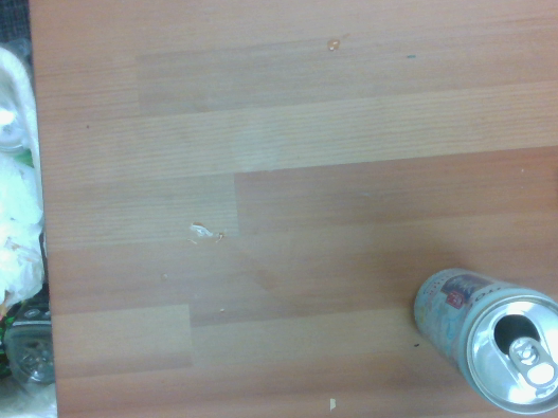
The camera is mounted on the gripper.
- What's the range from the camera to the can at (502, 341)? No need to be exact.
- Around 0.29m.
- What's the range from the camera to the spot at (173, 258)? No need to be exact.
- Around 0.44m.
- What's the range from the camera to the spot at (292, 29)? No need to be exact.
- Around 0.44m.
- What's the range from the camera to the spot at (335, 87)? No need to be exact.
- Around 0.44m.
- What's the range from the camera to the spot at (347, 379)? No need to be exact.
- Around 0.43m.
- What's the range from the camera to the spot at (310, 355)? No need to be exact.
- Around 0.43m.
